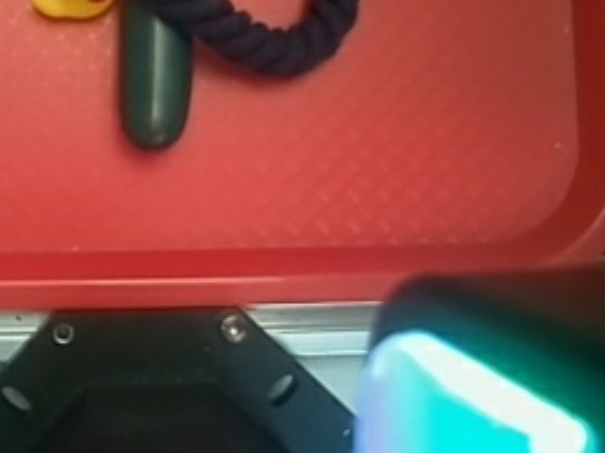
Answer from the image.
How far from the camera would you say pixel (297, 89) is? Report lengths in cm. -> About 28.8 cm
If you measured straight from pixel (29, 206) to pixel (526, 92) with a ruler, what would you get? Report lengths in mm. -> About 191 mm
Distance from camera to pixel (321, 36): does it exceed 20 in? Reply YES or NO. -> NO
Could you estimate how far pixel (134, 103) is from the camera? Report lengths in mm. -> About 258 mm
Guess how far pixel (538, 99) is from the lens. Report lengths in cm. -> About 31.6 cm
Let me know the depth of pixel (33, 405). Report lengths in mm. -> About 254 mm
